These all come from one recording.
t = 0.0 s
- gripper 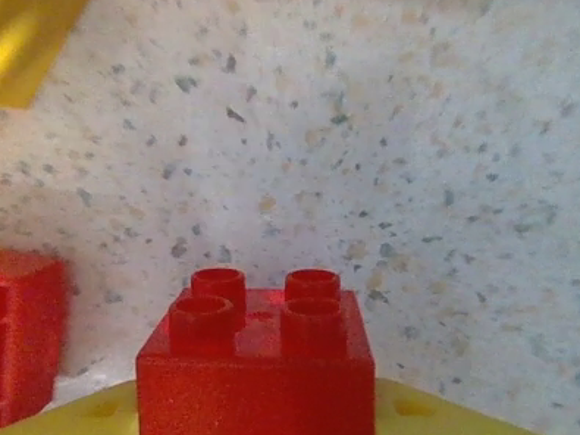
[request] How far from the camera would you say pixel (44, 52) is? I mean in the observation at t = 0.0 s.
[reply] ~11.0 cm.
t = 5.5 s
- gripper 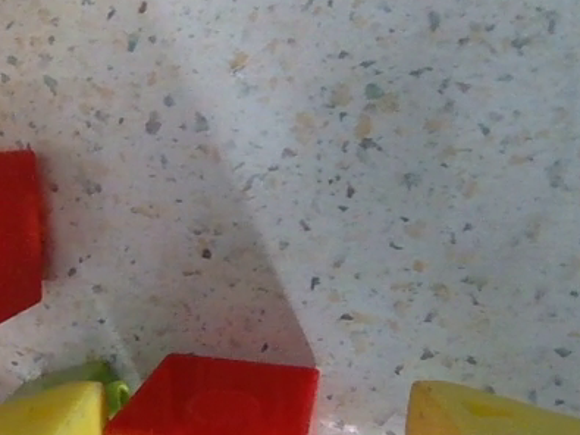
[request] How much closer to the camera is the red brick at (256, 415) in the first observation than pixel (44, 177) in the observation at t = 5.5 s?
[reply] 4.2 cm.
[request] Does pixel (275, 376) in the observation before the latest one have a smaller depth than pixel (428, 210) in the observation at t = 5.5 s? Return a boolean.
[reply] True
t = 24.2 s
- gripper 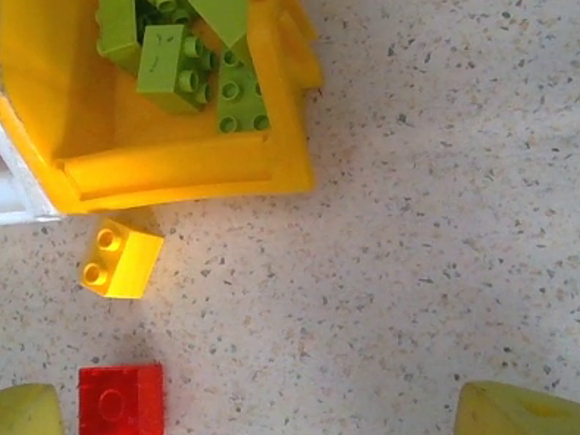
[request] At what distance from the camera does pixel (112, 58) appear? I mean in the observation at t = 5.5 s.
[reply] ~11.1 cm.
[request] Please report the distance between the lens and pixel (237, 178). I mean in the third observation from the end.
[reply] ~11.7 cm.
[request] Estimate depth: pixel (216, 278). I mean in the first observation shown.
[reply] ~9.6 cm.
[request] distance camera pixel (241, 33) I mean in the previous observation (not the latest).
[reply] ~10.7 cm.
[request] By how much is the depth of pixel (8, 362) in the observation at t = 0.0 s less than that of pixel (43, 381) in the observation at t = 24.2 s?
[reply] 18.0 cm.
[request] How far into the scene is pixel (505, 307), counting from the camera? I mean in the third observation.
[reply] ~22.4 cm.
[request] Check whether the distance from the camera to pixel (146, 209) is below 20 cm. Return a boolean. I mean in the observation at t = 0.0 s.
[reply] True
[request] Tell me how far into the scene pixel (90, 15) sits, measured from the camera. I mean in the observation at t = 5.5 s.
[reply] ~11.0 cm.
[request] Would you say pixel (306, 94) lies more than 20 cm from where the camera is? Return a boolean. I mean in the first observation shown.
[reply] False
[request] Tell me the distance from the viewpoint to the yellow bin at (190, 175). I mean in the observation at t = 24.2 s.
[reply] ~23.1 cm.
